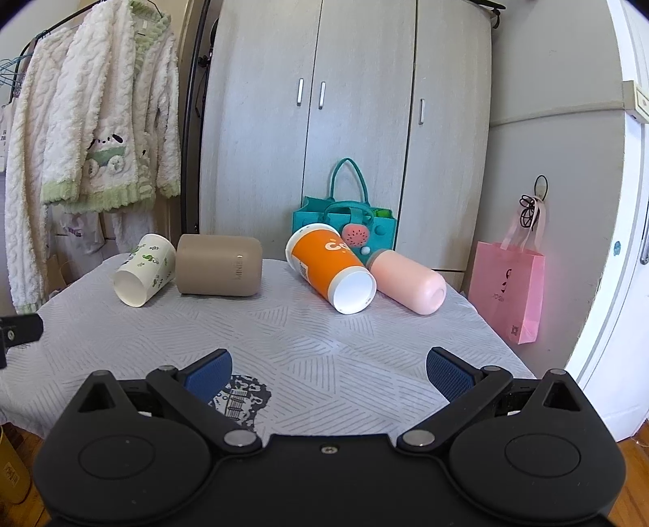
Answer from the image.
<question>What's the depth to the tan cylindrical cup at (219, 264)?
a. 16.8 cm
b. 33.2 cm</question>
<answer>b.</answer>
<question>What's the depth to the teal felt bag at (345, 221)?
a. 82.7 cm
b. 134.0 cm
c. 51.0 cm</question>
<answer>a.</answer>
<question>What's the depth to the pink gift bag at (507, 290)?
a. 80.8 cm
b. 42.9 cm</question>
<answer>a.</answer>
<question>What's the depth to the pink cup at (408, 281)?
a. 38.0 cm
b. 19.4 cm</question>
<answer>a.</answer>
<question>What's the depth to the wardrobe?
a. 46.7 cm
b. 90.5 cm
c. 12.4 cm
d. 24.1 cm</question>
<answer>b.</answer>
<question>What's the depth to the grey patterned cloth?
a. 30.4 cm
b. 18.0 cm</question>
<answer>a.</answer>
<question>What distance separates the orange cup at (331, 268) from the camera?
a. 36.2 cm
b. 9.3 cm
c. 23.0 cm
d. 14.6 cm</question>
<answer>a.</answer>
